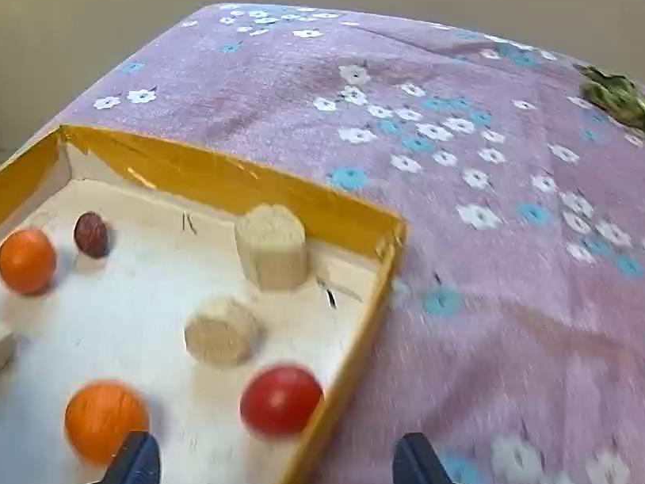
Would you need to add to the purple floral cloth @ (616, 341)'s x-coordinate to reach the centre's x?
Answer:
no
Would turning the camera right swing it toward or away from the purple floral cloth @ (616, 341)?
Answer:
toward
